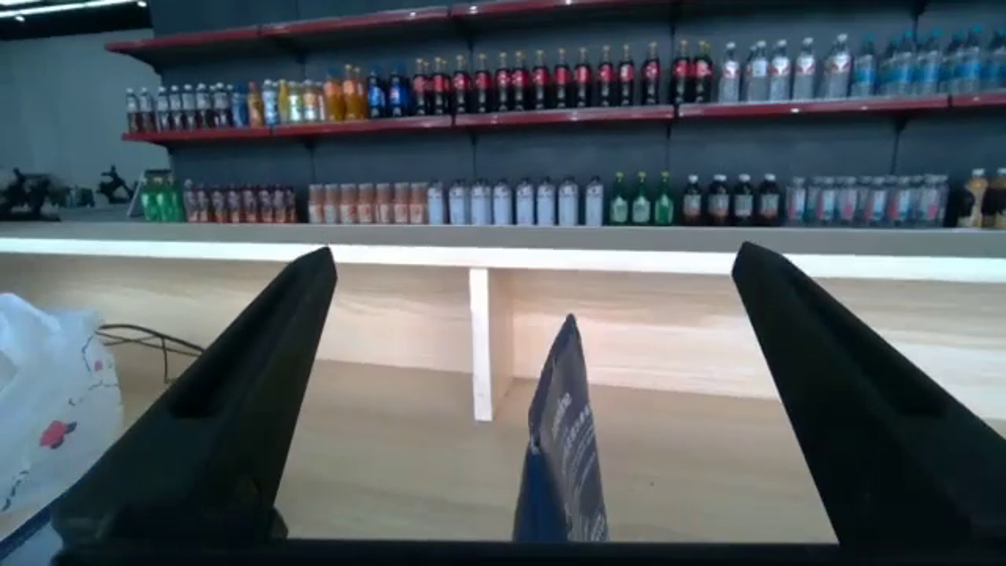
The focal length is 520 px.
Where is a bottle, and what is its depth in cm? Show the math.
Position in the image: (780, 65)
Edge pixels: (780, 40), (780, 99)
Apparent size = 99 - 40 = 59 px
Physical size: about 18.4 cm
Depth = focal length * physical size / apparent size = 520 * 18.4 / 59 = 162.2 cm
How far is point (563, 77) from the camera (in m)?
1.791
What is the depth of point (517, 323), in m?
0.580
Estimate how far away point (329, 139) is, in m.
2.043
